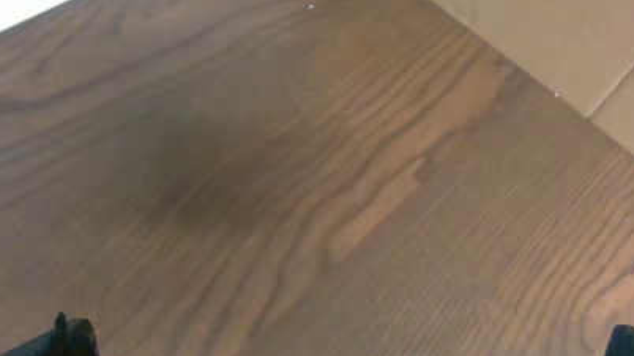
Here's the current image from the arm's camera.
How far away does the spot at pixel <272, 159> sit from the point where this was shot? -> 422 millimeters.
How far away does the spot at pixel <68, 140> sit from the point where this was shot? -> 417 millimeters.
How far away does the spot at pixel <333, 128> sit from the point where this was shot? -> 442 millimeters.
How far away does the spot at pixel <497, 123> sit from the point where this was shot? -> 461 millimeters.
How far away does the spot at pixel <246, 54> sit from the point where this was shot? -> 475 millimeters.
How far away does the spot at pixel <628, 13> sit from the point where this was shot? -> 385 millimeters.
